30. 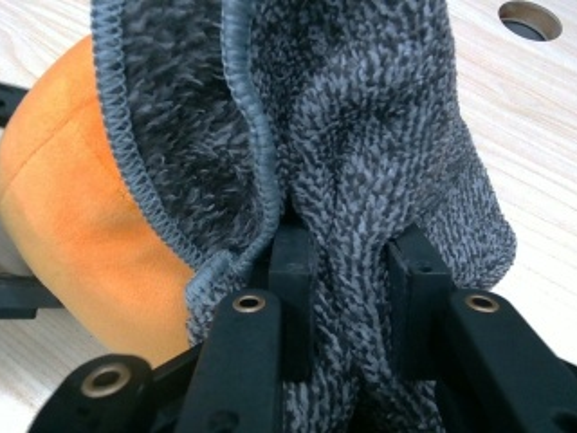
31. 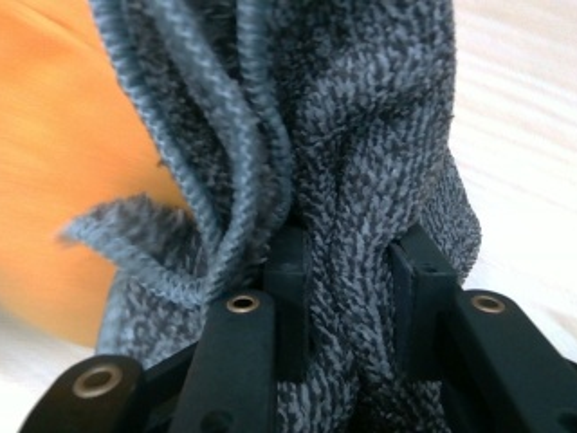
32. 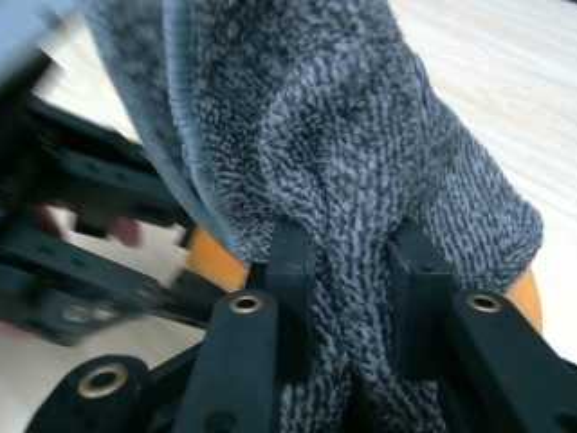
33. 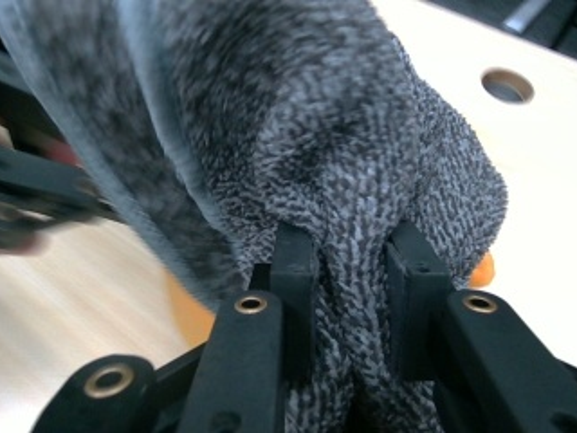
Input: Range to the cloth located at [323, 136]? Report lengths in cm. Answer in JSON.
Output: {"answer_cm": 8.4}
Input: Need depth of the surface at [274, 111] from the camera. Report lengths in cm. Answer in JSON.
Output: {"answer_cm": 8.4}
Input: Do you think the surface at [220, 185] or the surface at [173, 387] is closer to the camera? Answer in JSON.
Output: {"answer": "surface at [173, 387]"}
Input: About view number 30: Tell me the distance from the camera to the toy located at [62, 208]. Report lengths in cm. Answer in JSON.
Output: {"answer_cm": 12.4}
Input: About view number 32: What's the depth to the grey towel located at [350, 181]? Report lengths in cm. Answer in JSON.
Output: {"answer_cm": 8.2}
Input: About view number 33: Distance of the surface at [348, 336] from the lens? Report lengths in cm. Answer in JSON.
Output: {"answer_cm": 8.1}
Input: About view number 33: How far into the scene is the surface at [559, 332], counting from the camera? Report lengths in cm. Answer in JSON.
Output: {"answer_cm": 23.8}
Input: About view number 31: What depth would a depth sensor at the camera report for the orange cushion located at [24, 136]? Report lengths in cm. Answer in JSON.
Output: {"answer_cm": 19.1}
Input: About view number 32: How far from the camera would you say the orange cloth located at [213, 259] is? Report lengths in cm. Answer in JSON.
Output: {"answer_cm": 15.2}
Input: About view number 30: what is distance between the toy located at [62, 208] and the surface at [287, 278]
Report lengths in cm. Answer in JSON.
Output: {"answer_cm": 8.7}
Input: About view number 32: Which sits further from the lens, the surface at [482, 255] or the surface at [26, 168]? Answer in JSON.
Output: {"answer": "surface at [26, 168]"}
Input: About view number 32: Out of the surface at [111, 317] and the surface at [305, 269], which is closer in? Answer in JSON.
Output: {"answer": "surface at [305, 269]"}
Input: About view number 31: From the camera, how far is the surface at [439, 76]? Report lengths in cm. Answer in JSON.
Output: {"answer_cm": 7.5}
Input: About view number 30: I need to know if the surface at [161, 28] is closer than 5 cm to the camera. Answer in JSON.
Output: {"answer": false}
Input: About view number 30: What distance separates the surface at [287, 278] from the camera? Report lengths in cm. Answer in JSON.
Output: {"answer_cm": 7.3}
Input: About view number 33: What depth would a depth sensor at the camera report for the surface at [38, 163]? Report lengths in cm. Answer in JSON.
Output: {"answer_cm": 12.2}
